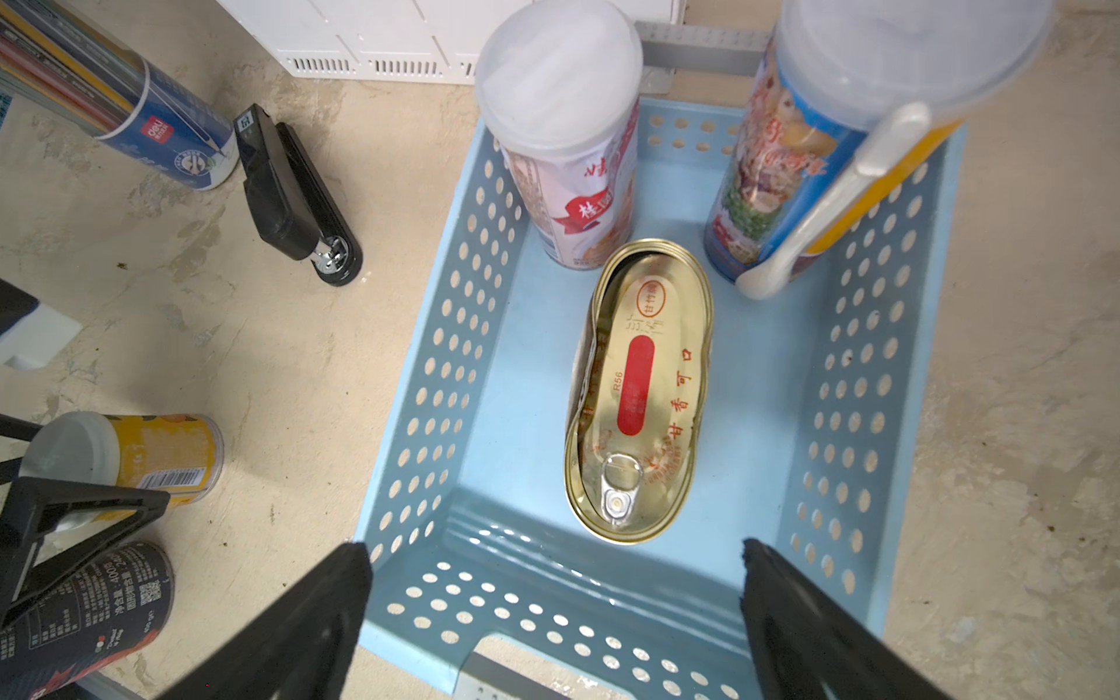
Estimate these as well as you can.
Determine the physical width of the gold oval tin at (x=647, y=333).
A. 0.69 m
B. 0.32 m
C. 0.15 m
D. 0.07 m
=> D. 0.07 m
